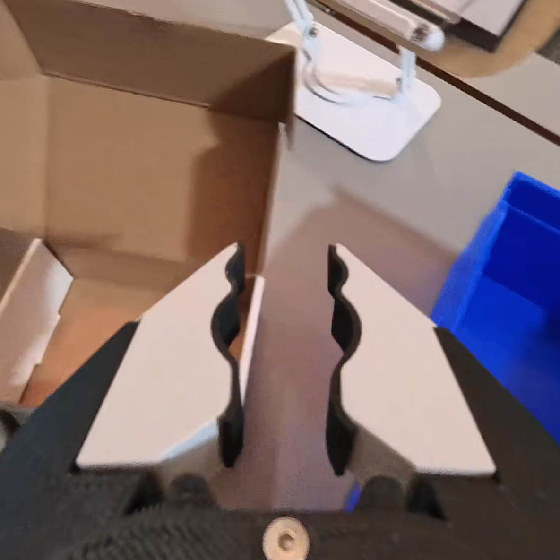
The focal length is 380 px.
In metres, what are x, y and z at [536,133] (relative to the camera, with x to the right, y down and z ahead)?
(0.322, -0.183, 0.470)

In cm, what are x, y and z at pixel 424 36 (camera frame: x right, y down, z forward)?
(10.8, -18.2, 28.2)

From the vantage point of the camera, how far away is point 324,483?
261 mm

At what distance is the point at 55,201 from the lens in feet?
0.83

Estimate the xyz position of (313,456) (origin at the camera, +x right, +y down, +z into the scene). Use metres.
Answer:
(0.024, 0.124, 0.267)

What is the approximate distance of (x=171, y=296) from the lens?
0.338ft

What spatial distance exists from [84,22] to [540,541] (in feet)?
0.90

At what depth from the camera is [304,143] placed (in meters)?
0.41

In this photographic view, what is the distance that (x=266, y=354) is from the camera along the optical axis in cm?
29.9

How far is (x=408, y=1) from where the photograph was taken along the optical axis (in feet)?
0.93

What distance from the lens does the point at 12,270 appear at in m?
0.30

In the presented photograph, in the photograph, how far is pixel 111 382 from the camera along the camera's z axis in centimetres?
7.8

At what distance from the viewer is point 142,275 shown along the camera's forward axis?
0.955 feet
